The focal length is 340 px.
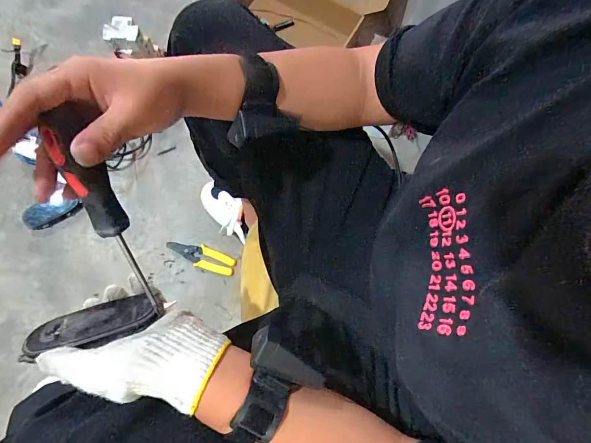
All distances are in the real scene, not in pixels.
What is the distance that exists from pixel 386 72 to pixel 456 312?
0.25 meters

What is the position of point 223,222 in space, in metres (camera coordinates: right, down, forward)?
(-0.166, 0.003, 0.788)

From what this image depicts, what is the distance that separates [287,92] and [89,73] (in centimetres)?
18.0

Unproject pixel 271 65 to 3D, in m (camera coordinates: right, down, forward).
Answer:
(-0.024, -0.157, 0.343)

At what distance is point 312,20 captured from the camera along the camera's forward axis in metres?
1.05

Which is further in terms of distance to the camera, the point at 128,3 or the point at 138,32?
the point at 128,3

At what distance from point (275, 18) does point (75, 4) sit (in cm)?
60.5

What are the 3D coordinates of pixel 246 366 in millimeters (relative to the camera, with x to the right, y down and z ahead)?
(-46, 135, 316)

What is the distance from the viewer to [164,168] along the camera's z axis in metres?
0.84

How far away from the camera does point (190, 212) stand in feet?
2.73

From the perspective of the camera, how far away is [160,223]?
32.44 inches

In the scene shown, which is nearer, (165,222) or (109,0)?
(165,222)

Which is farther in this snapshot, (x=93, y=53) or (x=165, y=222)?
(x=93, y=53)

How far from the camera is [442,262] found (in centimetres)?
27.9

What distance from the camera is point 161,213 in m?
0.83

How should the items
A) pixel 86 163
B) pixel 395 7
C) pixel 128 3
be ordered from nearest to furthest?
pixel 86 163 < pixel 395 7 < pixel 128 3

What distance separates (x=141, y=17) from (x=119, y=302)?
1.00 m

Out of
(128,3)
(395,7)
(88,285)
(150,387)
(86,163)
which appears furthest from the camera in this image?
(128,3)

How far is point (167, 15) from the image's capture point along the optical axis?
1069mm

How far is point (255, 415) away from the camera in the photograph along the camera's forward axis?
0.941 ft

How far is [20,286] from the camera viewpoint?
78.6 centimetres

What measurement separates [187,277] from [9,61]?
0.79m

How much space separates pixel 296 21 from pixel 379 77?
81.6 centimetres
